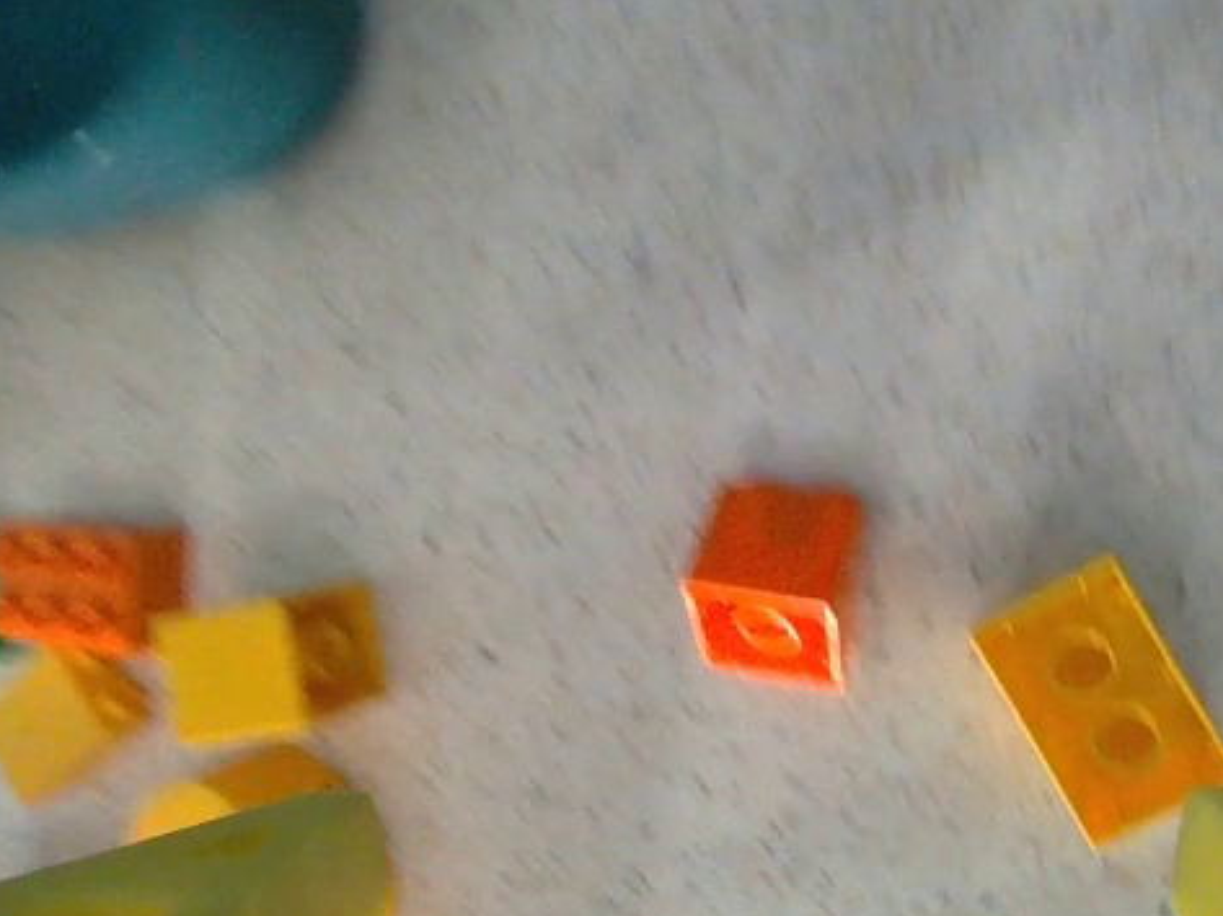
Q: To get the yellow brick seen at (1107,694) sliding toward the small orange-red brick seen at (776,578), which side of it do I hit, left or right, camera view?
A: right
Q: In the camera image, which way does the gripper travel when it goes straight from the yellow brick seen at (1107,694) over to the small orange-red brick seen at (776,578): right or left?
A: left
Q: In which direction, left or right, would the teal tray seen at (125,14) travel across the frame if it were brought toward the middle?
A: right
